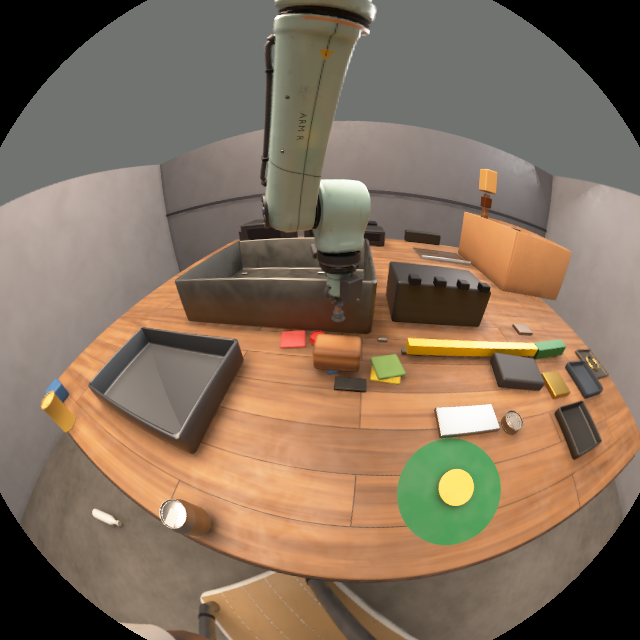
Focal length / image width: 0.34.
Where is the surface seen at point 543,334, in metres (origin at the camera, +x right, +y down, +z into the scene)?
(0.765, 0.050, 0.469)

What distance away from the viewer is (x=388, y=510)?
7.97 inches

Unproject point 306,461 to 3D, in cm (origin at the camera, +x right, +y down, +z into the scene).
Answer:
(-2.0, 20.8, 27.5)

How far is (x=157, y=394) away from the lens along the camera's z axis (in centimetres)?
35.4

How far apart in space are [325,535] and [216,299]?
55.5cm

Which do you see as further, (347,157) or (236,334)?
(347,157)

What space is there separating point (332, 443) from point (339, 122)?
6.655 ft

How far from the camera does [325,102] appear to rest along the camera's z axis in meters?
0.12

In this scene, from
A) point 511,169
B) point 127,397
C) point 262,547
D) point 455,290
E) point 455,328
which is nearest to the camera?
point 262,547

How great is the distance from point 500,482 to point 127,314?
3.970 ft

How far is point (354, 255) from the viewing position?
0.31 m

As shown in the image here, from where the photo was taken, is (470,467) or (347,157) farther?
(347,157)

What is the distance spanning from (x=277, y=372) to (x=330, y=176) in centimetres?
171.6

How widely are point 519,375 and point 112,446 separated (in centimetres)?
85.4

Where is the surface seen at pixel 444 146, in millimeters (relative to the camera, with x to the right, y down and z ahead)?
(1031, -1437, 1201)

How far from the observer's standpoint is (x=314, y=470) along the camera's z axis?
263 millimetres

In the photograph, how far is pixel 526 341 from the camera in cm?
45.3

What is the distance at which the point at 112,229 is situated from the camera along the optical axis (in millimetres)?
1219

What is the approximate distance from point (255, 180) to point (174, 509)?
2.12 meters

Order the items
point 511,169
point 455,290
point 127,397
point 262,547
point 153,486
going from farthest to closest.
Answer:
point 511,169, point 455,290, point 127,397, point 153,486, point 262,547

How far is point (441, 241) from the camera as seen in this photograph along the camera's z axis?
168.1cm

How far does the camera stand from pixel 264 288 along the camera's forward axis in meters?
0.49

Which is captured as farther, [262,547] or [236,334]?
[236,334]
